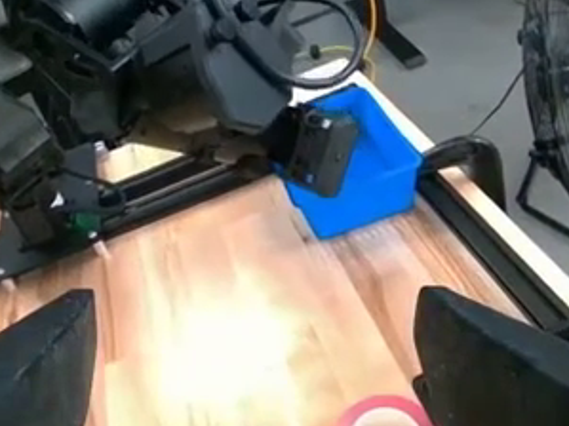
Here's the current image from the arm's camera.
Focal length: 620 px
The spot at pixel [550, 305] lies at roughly 45.2 centimetres from the camera.
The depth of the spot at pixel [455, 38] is 257.9 centimetres.
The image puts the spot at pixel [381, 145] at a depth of 62.8 centimetres.
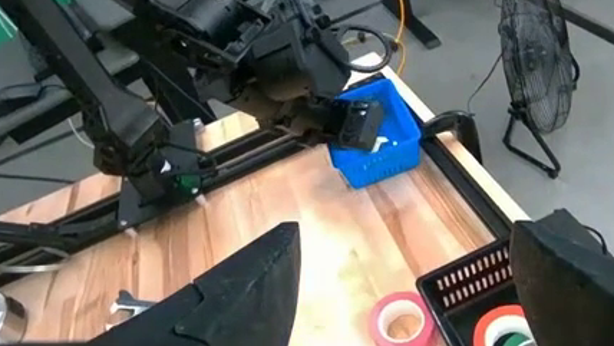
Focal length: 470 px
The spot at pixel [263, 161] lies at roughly 71.6 centimetres from the camera.
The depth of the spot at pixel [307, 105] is 48.7 centimetres.
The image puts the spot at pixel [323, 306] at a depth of 50.2 centimetres.
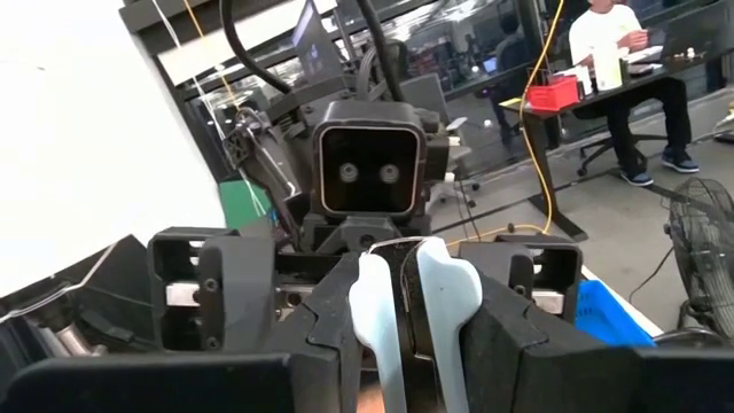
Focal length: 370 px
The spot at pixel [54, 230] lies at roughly 33.9 centimetres from the camera.
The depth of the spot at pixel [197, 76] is 329.7 centimetres.
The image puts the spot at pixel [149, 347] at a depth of 54.5 centimetres.
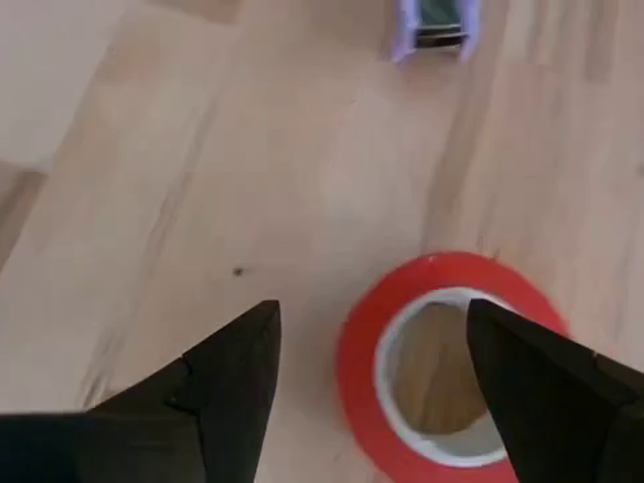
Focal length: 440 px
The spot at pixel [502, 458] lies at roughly 10.5 centimetres from the camera.
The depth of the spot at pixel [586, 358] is 7.0 centimetres.
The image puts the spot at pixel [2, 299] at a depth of 13.8 centimetres.
